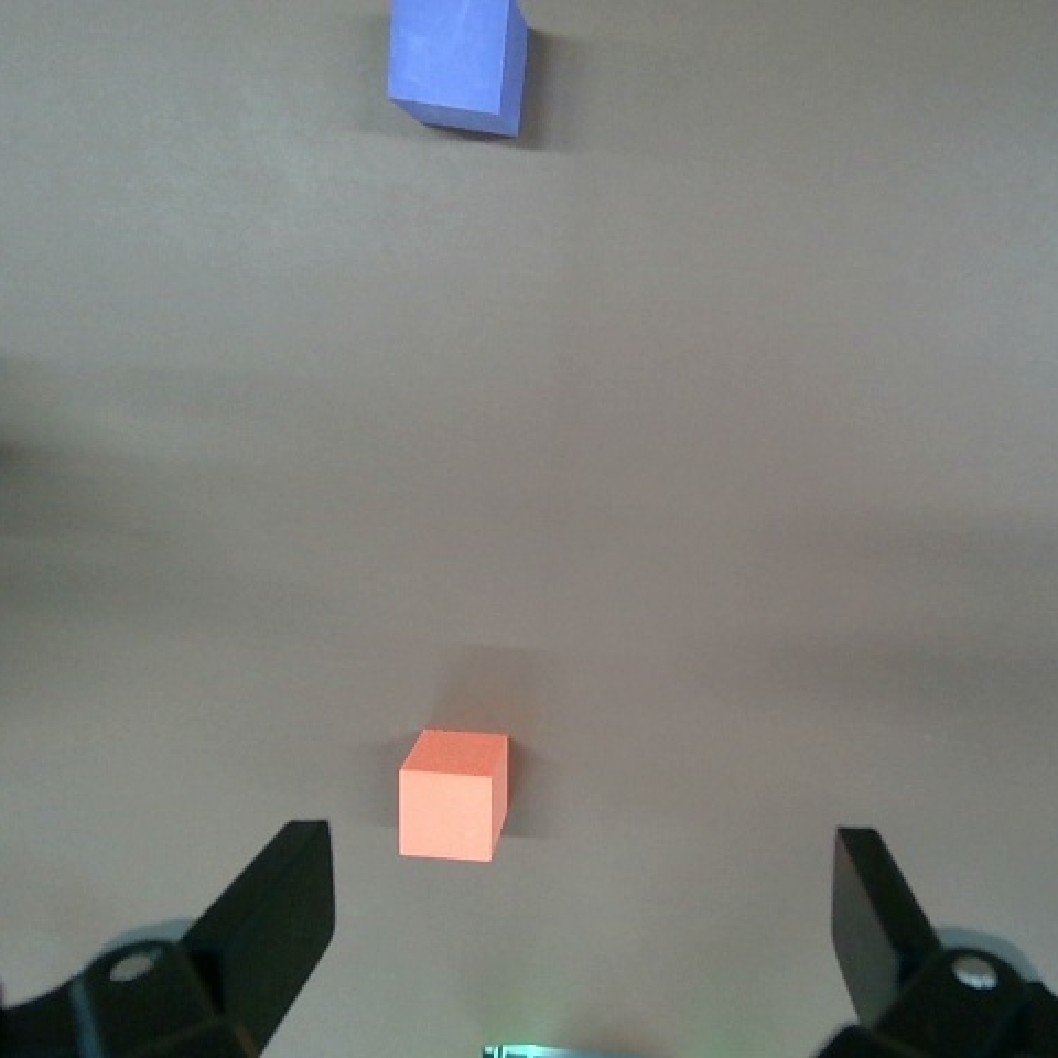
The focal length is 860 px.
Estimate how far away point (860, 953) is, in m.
0.134
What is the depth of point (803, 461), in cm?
54.8
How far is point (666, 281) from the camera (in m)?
0.521
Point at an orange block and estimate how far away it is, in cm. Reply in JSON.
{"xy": [457, 794], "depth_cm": 54.8}
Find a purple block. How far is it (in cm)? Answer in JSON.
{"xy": [459, 65], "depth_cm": 43.7}
